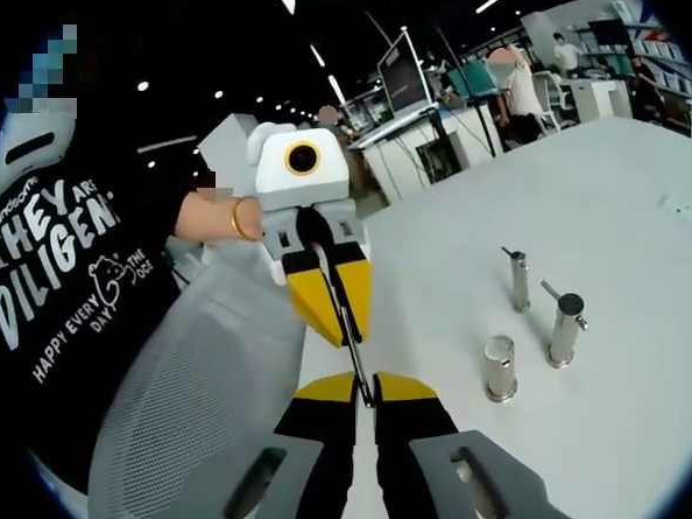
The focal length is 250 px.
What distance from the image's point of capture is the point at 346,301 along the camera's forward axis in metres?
0.131

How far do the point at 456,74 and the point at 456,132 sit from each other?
1.727ft

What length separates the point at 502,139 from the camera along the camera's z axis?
1.868 meters

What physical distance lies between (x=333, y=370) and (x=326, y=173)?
0.204 metres

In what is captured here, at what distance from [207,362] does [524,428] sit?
31.9 cm

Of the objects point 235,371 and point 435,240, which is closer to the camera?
point 235,371

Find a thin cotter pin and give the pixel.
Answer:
(355, 356)

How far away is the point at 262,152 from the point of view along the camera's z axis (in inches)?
6.70

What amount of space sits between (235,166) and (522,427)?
4.468m

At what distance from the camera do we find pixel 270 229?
0.180 meters

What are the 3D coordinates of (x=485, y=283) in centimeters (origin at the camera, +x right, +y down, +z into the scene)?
(15.5, 2.7, 24.4)

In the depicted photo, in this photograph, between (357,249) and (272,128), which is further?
(272,128)

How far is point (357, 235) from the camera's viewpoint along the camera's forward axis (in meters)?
0.174

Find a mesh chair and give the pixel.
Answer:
(188, 398)

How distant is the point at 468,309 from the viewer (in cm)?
23.0

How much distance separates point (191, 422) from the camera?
17.2 cm

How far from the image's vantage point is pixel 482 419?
0.135 meters

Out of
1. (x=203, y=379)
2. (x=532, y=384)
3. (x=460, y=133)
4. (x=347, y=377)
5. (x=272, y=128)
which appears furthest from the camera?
(x=460, y=133)

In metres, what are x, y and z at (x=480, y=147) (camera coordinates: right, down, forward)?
(1.130, -0.954, 1.708)
